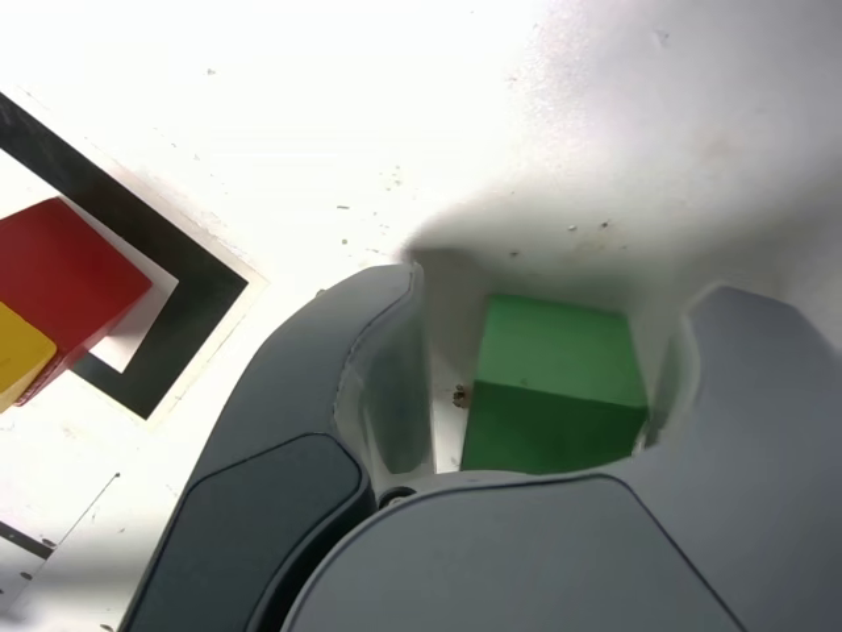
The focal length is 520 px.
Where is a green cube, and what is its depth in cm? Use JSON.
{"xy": [559, 395], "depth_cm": 11.4}
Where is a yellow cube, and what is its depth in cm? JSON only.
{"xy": [28, 349], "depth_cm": 13.4}
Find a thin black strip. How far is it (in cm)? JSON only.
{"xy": [40, 552], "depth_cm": 31.4}
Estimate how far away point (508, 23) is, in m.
0.112
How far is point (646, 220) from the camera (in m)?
0.129
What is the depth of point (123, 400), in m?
0.214
